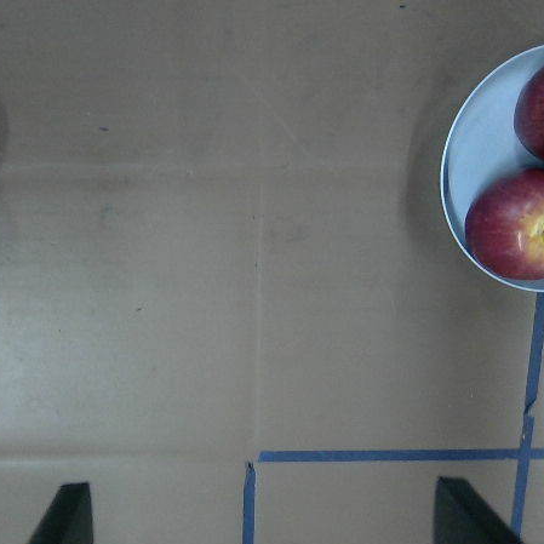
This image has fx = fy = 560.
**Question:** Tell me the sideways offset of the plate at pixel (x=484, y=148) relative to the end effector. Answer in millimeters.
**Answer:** I need to move sideways to line up with the plate at pixel (x=484, y=148), and the move is 189 mm to the right.

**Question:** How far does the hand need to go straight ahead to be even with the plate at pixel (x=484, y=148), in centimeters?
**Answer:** Looking down the gripper's axis, the fingertips are behind the plate at pixel (x=484, y=148) by 28.7 cm.

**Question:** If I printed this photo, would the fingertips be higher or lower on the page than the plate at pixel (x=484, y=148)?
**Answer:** In the photo, the fingertips appear lower than the plate at pixel (x=484, y=148).

